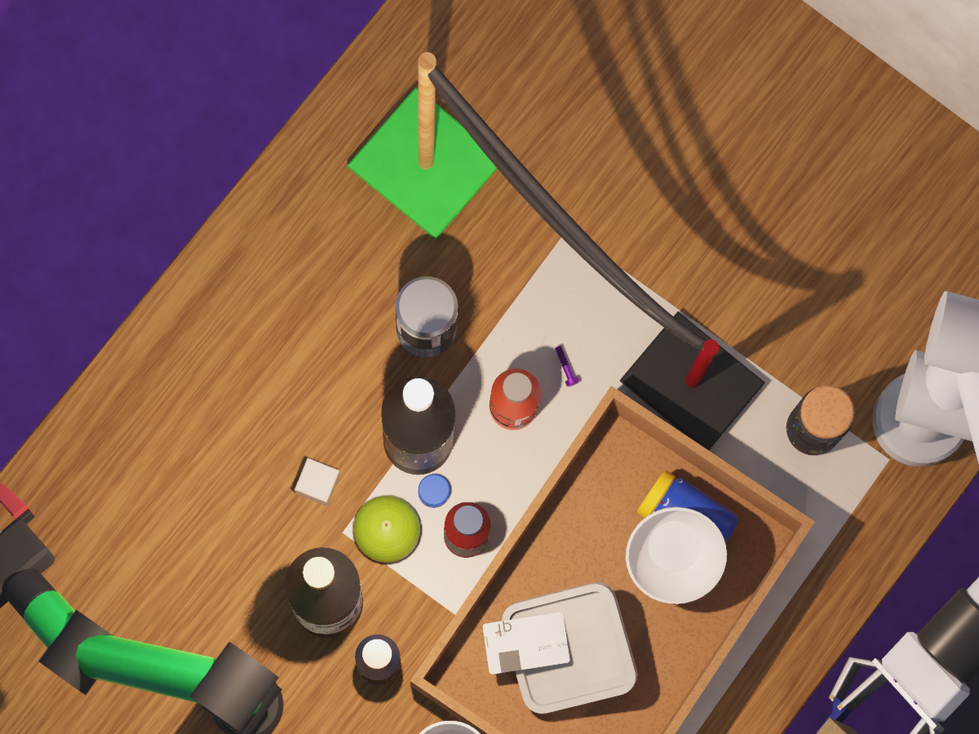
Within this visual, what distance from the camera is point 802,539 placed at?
3065mm

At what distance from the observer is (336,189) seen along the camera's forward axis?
3.20 m

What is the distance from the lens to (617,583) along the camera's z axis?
312.4 cm

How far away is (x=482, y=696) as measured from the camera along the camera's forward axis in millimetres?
3099

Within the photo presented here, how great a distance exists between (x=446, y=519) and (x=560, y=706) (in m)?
0.23

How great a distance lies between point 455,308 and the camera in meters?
3.05

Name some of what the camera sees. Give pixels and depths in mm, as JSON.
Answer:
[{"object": "tray", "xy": [588, 648], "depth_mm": 3061}, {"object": "bottle", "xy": [378, 659], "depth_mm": 2983}]

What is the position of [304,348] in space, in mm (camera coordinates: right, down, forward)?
(-202, -20, 3165)

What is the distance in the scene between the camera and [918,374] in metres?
2.97

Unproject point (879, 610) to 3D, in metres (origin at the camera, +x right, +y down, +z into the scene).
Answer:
(0.549, 0.342, 4.069)

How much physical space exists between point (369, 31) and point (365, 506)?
54.4cm

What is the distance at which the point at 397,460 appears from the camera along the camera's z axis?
308.3 centimetres

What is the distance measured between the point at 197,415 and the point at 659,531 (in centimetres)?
51.9

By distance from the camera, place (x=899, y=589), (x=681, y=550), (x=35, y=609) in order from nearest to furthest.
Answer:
(x=35, y=609) → (x=681, y=550) → (x=899, y=589)

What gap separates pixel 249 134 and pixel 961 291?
4.359 feet

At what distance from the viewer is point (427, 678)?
3.10 metres

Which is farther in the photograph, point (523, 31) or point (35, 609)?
point (523, 31)
